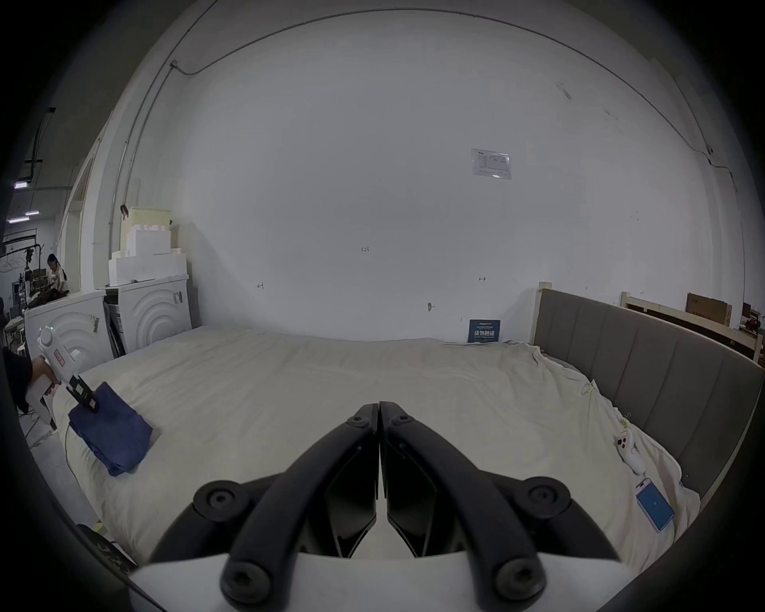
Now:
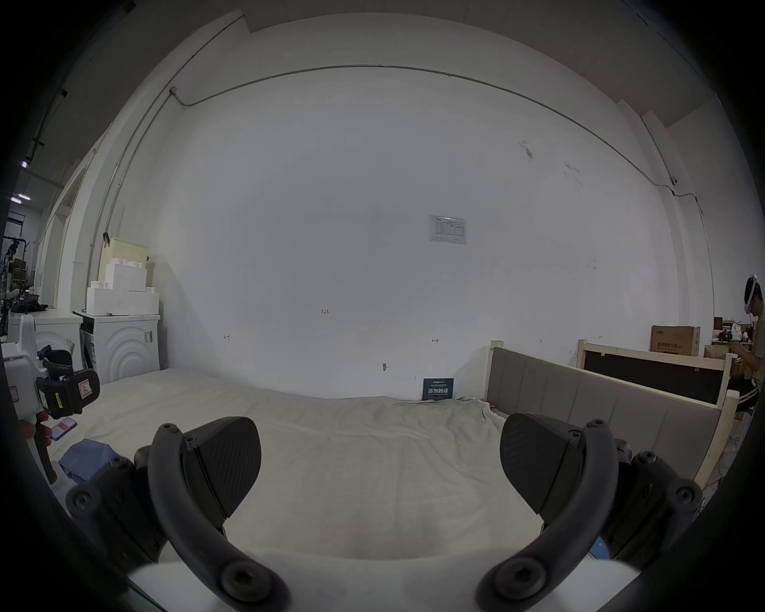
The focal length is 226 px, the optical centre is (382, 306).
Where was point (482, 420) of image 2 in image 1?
[534, 364]
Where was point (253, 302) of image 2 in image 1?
[287, 246]
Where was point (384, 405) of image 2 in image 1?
[430, 346]
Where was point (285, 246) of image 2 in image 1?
[318, 185]
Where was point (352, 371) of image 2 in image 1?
[395, 312]
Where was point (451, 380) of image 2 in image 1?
[497, 322]
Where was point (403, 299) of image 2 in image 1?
[449, 235]
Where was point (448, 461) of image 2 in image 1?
[506, 403]
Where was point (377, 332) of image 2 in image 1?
[421, 269]
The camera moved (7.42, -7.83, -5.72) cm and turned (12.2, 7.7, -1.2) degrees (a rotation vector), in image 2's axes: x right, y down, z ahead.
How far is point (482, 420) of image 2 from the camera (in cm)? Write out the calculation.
Match in image 1: (534, 364)
Lens distortion: too large to triangulate
Estimated depth ~ 83.3 cm
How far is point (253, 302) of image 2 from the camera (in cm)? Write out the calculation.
Match in image 1: (287, 246)
Lens distortion: too large to triangulate
Estimated depth ~ 119.5 cm
